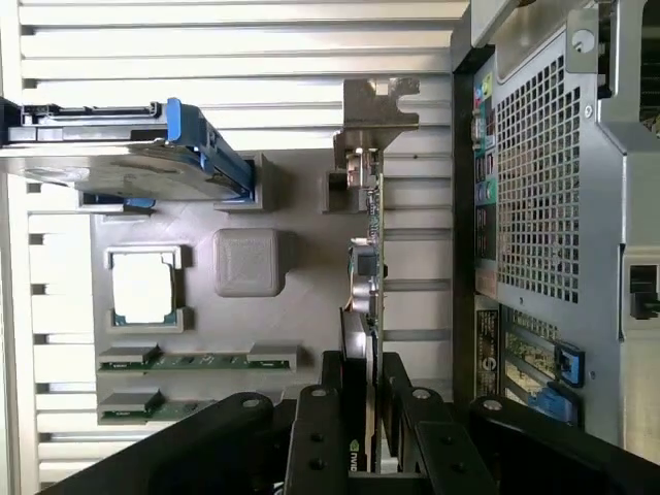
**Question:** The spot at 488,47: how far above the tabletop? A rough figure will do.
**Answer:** Its height is 6 centimetres.

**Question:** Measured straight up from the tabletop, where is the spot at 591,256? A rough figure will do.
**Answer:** Its height is 15 centimetres.

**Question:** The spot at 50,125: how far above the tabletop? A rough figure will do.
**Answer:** Its height is 16 centimetres.

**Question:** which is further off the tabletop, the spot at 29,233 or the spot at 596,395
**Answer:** It's the spot at 596,395.

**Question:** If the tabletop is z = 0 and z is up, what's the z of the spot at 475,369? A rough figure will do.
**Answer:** Its height is 2 centimetres.

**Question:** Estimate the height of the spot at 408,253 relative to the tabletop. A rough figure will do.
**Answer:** Its height is 0 centimetres.

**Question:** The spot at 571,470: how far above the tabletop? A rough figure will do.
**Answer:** It's 24 centimetres up.

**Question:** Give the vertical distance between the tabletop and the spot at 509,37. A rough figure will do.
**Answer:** Its height is 8 centimetres.

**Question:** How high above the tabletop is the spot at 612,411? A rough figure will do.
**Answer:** Its height is 17 centimetres.

